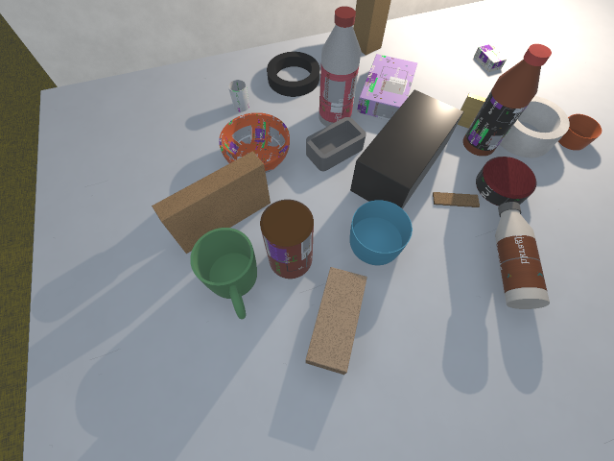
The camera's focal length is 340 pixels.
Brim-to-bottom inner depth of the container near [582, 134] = 31 millimeters
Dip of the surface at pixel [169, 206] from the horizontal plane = 0°
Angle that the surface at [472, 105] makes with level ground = 90°
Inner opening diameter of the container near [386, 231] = 84 millimeters
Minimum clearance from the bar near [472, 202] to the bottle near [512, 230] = 27 millimeters
